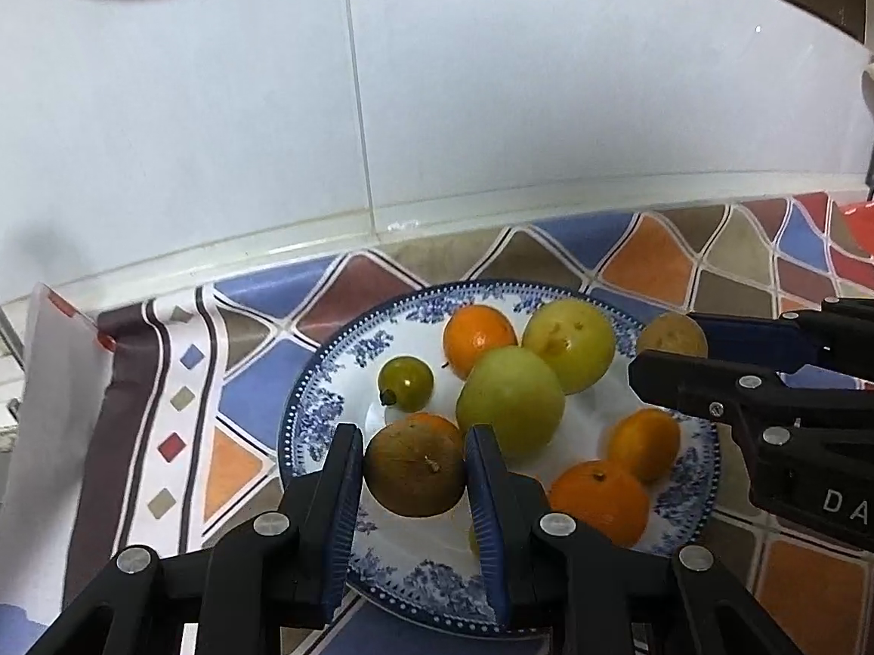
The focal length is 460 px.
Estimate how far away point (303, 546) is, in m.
0.07
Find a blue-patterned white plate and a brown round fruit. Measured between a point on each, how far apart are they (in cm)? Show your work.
Blue-patterned white plate: at (318, 411), depth ~ 22.7 cm
Brown round fruit: at (414, 468), depth ~ 11.3 cm
Difference across the image ~ 4.8 cm
Depth difference = 22.7 - 11.3 = 11.4 cm
Distance = sqrt(difference across the image**2 + depth difference**2) = sqrt(4.8**2 + 11.4**2) = 12.4 cm
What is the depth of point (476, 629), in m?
0.14
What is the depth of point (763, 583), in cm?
13.3
